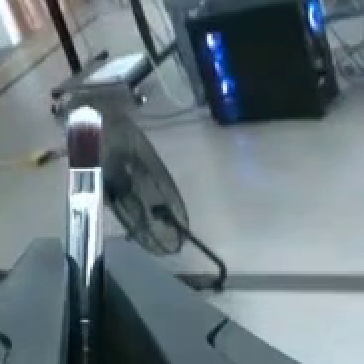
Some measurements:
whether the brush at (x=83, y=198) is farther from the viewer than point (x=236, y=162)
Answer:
No
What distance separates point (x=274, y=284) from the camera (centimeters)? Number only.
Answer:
183.2
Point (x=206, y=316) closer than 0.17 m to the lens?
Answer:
Yes
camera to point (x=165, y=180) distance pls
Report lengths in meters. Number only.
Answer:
1.731
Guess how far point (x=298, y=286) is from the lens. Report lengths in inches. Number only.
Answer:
70.9
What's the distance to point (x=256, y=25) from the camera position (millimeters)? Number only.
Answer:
2554
